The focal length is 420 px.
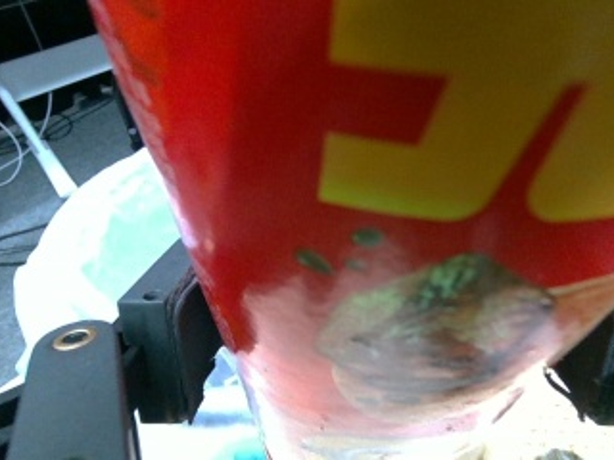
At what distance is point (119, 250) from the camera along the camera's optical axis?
310 millimetres

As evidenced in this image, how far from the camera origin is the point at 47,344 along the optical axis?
6.9 cm

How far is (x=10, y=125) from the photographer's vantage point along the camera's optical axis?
74.82 inches

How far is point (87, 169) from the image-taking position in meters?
1.836

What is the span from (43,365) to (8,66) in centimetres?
204.6

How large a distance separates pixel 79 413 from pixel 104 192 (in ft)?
0.881

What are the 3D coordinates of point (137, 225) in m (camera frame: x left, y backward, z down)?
(0.127, -0.323, -0.004)

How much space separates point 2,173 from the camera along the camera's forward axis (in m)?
1.851

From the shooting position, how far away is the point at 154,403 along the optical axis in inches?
3.01

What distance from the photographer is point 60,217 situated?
27.8 centimetres

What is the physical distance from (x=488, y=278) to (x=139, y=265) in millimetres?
325

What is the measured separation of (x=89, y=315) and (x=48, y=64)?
6.381 ft

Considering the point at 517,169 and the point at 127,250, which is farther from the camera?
the point at 127,250

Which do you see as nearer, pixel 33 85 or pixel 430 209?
pixel 430 209

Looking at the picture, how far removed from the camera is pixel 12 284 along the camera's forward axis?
1450 millimetres

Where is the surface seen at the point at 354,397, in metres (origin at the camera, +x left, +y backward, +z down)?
(-0.008, -0.067, 0.027)

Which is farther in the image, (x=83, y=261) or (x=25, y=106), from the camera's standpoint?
(x=25, y=106)

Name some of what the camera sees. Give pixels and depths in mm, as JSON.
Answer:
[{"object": "bag", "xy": [93, 259], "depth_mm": 277}, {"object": "red can", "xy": [428, 192], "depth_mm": 37}]
